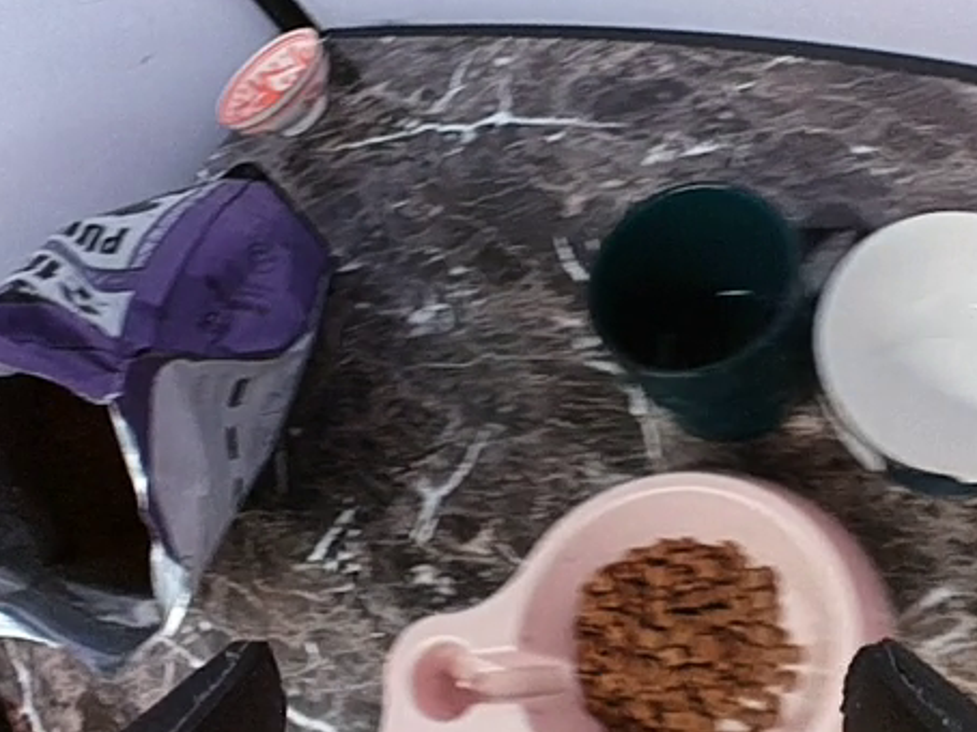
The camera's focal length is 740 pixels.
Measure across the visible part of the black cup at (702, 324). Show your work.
Physical size ≈ 9.5 cm
Edges: (672, 414), (748, 192)
Size in pixels = √((748 − 672)² + (414 − 192)²) = 235 px
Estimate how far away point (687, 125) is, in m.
0.438
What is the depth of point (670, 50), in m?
0.479
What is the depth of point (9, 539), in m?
0.270
